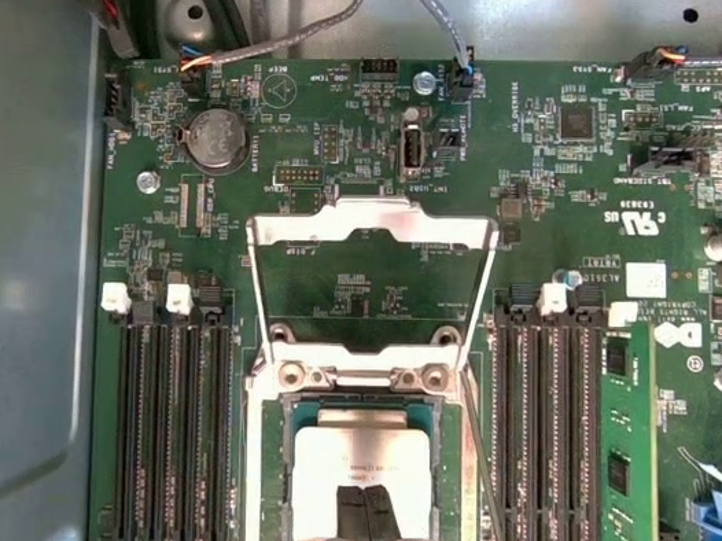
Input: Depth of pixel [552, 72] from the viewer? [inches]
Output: 7.5 in.
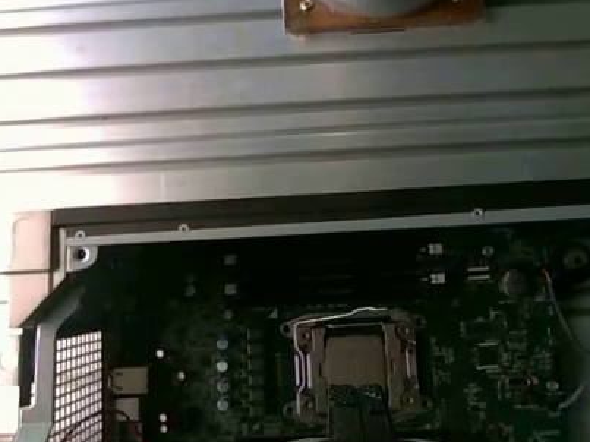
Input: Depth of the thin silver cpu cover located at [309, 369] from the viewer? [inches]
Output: 16.0 in.
